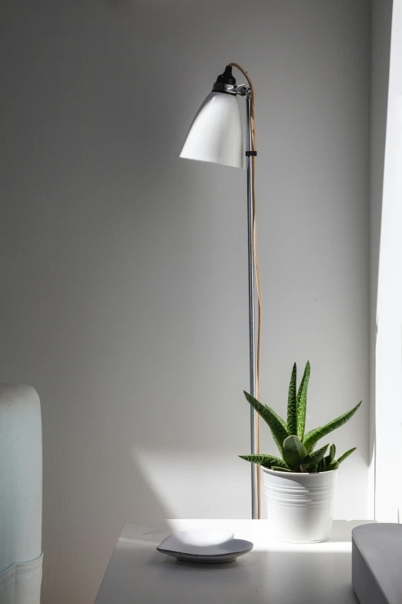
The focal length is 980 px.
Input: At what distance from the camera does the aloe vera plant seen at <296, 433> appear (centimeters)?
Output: around 161.6 cm
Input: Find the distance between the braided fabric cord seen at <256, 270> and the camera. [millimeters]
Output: around 1941 mm
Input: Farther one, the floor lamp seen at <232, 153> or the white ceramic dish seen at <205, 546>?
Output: the floor lamp
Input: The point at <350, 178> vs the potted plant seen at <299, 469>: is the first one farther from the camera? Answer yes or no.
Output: yes
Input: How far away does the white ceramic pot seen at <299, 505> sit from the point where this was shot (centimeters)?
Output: around 154.0 cm
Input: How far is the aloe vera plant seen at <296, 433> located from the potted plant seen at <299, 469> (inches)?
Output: around 2.8 in
